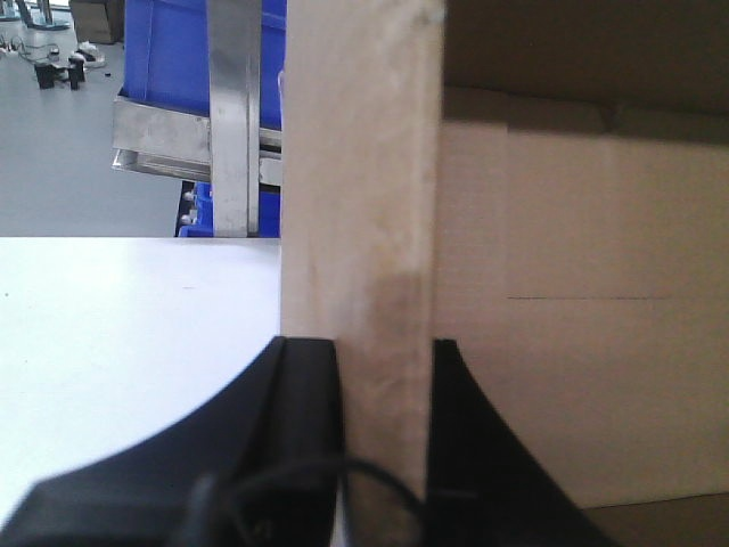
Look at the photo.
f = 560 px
Would you say the spot at <224, 349> is behind the spot at <573, 251>, depth-wise, from the camera's view?
Yes.
Would you say the spot at <127, 419> is behind the spot at <445, 298>, depth-wise, from the camera's view?
Yes.
Would you say the spot at <23, 365> is behind the cardboard box at pixel <570, 296>, depth-wise, from the camera's view?
Yes.
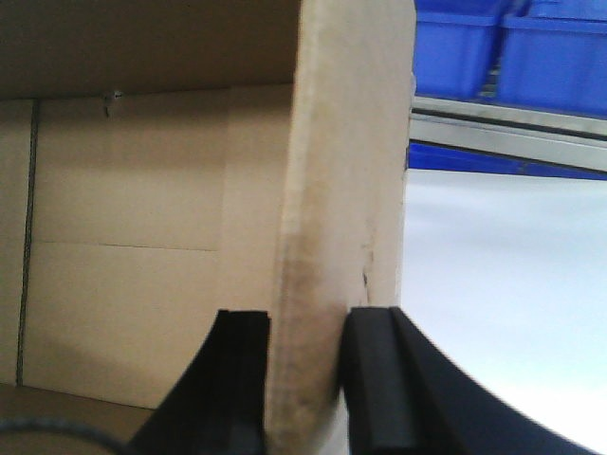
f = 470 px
Would you say the grey shelf rail at pixel <512, 134> is behind the spot at <303, 307>, depth-wise, from the camera's view?
Yes.
Would you say the spot at <545, 127> is behind the spot at <379, 427>, depth-wise, from the camera's view?
Yes.
Would you say the spot at <281, 292> is behind the spot at <106, 174>, depth-wise, from the camera's view?
No.
